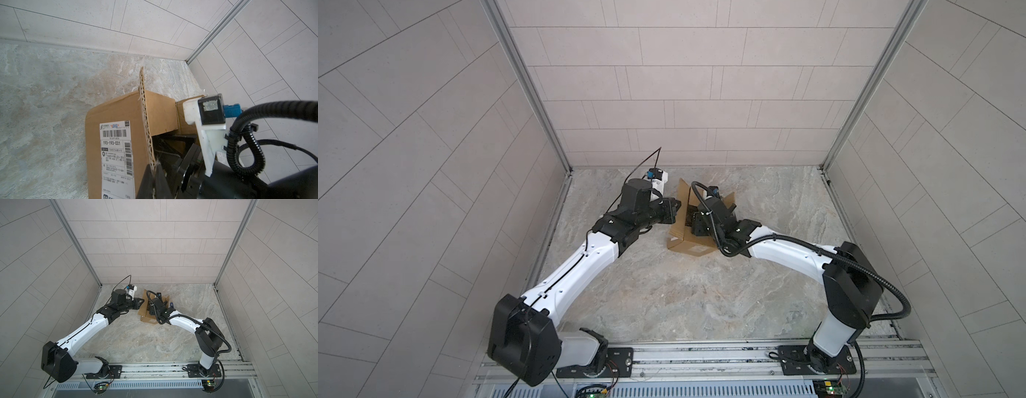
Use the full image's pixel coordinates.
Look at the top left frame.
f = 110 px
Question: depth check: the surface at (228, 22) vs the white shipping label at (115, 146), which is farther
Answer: the surface at (228, 22)

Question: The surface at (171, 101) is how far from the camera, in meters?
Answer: 0.218 meters

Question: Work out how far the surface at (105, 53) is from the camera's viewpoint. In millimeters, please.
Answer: 445 millimeters

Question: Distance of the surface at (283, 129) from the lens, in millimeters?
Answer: 501 millimeters

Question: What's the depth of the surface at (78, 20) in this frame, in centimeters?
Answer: 35.1 centimeters

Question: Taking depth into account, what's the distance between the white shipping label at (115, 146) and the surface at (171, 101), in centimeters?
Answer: 12.4 centimeters

